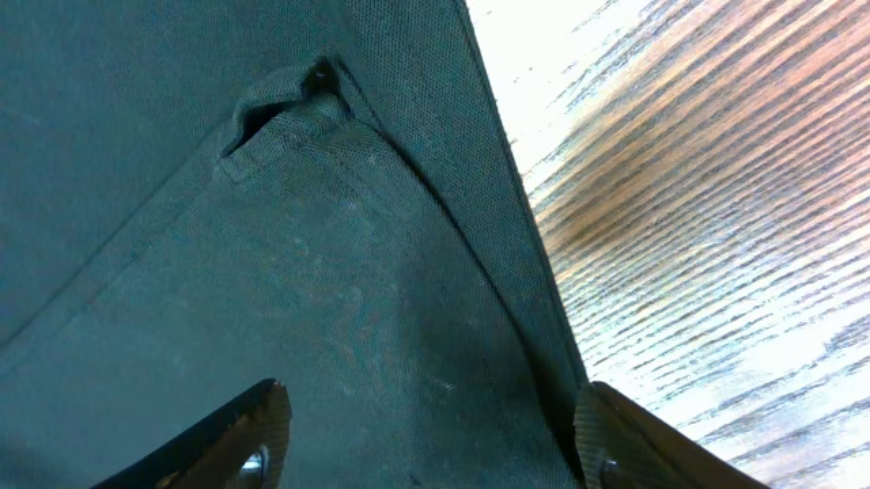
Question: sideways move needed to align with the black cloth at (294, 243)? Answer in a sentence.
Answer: The TCP must translate sideways to align with the black cloth, by 0.049 meters to the left.

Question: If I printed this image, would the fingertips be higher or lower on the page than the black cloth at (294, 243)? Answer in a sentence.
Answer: The fingertips are lower in the image.

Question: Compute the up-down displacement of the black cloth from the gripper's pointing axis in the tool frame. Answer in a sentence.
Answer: From the hand camera's perspective, the black cloth is offset from the gripper centerline by 0.005 meters up.

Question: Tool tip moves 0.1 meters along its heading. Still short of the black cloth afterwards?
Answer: no

